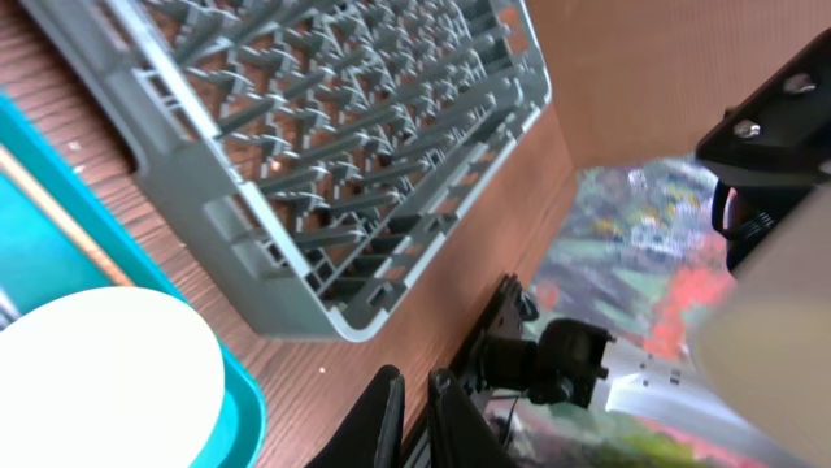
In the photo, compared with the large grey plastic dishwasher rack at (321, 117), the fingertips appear lower.
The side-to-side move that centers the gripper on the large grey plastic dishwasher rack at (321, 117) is 8 cm to the left.
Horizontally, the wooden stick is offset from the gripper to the left.
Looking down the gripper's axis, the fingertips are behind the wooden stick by 15 cm.
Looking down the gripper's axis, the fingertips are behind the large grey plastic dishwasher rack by 30 cm.
